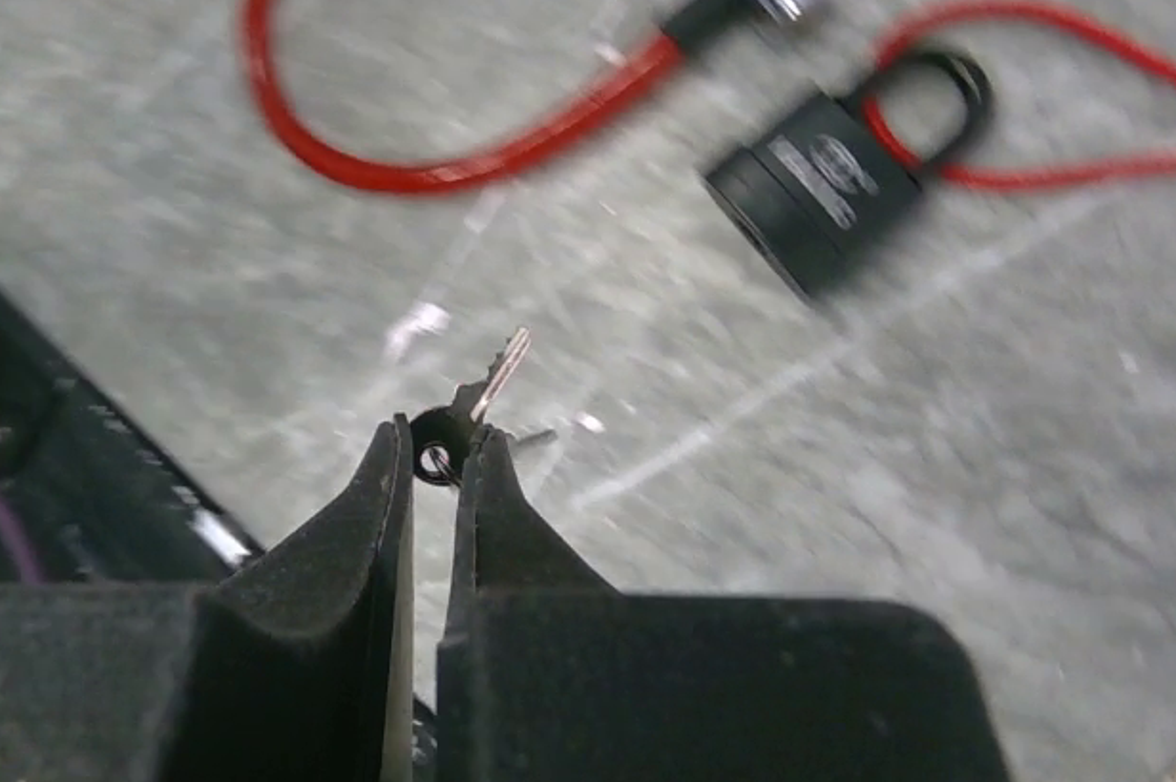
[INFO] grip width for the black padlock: 47 millimetres.
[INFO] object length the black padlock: 91 millimetres.
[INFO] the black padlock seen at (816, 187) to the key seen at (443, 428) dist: 184 millimetres.
